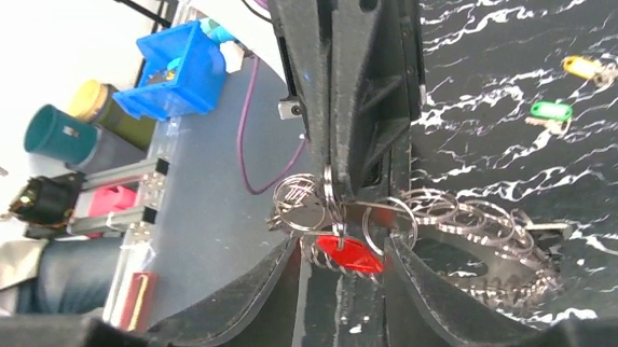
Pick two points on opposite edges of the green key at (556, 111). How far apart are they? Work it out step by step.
Physical size ≈ 4.8 cm
Opposite edges: (531, 108), (571, 113)
Size in pixels = √((571 - 531)² + (113 - 108)²) = 40 px
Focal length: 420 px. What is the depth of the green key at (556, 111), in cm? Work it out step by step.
Distance = focal length · physical size / size in pixels = 420 · 4.8 / 40 = 50.4 cm
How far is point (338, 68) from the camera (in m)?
0.164
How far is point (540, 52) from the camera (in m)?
0.571
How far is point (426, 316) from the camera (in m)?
0.080
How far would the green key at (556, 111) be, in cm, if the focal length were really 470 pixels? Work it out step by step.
Distance = focal length · physical size / size in pixels = 470 · 4.8 / 40 = 56.4 cm
